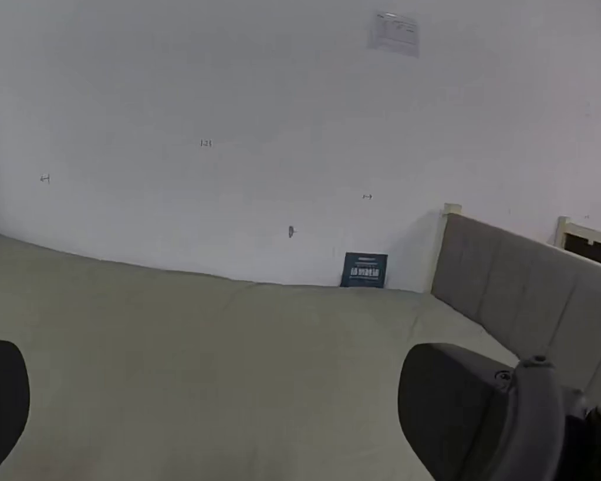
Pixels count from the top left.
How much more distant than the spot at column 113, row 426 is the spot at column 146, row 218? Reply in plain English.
Along the depth axis, the spot at column 146, row 218 lies beyond the spot at column 113, row 426 by 686 mm.
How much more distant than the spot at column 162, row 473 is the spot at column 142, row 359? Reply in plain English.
Along the depth axis, the spot at column 142, row 359 lies beyond the spot at column 162, row 473 by 230 mm.
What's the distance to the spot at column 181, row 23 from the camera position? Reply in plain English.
In this image, the depth of the spot at column 181, row 23 is roughly 949 mm.
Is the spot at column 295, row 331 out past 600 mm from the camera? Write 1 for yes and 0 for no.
1
